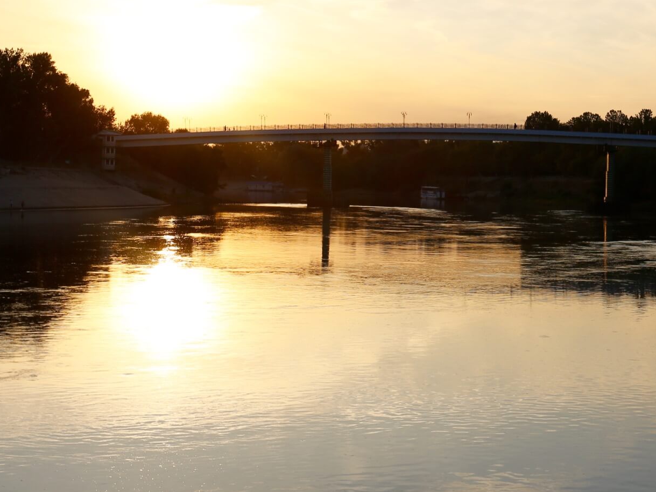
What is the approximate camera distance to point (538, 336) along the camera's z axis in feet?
102

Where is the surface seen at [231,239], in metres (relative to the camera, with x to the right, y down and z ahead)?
(-7.32, -0.47, 75.66)

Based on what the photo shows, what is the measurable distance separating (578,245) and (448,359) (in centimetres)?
5090

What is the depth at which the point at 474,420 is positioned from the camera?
794 inches

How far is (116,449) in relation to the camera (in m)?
17.2

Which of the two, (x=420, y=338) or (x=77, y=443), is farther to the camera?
(x=420, y=338)

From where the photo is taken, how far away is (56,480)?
15430 millimetres

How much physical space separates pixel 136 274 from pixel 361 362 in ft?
79.2

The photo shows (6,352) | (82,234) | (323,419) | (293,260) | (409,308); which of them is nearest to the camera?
(323,419)

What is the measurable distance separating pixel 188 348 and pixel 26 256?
30769 mm

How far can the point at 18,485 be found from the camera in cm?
1507

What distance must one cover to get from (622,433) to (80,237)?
59.0 metres

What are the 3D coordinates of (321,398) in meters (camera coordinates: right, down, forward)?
(-0.15, 3.32, 21.69)

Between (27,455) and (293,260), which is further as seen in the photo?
(293,260)

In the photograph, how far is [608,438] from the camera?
749 inches

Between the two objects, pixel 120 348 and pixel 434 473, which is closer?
pixel 434 473

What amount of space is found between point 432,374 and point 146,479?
1058 centimetres

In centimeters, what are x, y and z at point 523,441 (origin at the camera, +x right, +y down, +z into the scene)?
(361, 362, 1865)

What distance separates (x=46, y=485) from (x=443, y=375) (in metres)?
11.8

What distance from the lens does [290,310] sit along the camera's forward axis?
35.4m

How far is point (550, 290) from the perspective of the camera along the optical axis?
1740 inches

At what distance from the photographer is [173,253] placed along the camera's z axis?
60.9 m

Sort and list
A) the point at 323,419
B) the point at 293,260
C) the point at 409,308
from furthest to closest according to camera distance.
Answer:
the point at 293,260 > the point at 409,308 > the point at 323,419
